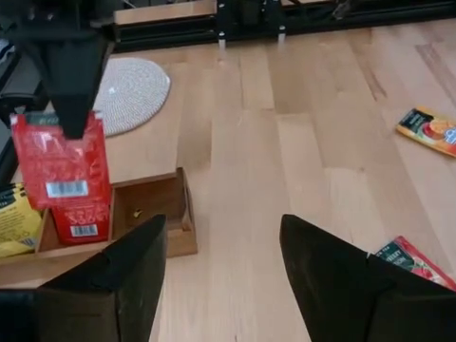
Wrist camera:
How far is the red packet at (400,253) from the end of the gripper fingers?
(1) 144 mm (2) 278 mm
2
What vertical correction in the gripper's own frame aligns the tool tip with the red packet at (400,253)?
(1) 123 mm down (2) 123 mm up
1
